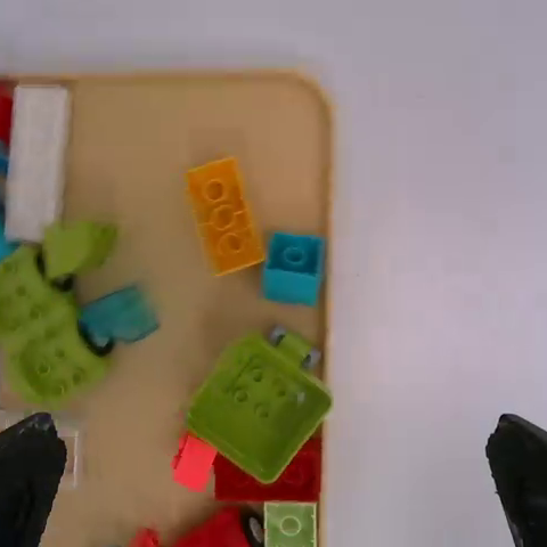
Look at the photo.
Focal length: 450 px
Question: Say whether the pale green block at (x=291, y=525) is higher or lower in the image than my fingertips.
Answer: In the image, the pale green block at (x=291, y=525) appears lower than the fingertips.

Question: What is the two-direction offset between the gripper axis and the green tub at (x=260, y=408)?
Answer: To line the gripper up with the green tub at (x=260, y=408) in its own frame, it should move 1 centimeter left and 11 centimeters down.

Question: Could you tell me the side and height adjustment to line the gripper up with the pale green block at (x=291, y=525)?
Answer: Approximately 1 centimeter right and 19 centimeters down.

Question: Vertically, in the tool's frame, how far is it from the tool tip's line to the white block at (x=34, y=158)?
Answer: Move 2 centimeters up.

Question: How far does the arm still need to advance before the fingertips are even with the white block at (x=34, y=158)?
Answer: Roughly 21 centimeters ahead of the tips.

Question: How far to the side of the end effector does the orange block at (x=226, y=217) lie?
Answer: 3 centimeters left.

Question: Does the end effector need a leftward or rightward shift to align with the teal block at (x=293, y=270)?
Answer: Looks like right.

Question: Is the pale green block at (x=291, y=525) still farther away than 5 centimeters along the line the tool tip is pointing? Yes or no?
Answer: yes

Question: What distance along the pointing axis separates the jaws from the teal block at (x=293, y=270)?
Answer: The teal block at (x=293, y=270) is 17 centimeters ahead.

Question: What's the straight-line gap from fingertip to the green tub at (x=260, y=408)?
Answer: The green tub at (x=260, y=408) is 17 centimeters away.

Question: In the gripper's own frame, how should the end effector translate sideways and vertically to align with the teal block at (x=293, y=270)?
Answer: Move the gripper 1 centimeter right and 4 centimeters down.

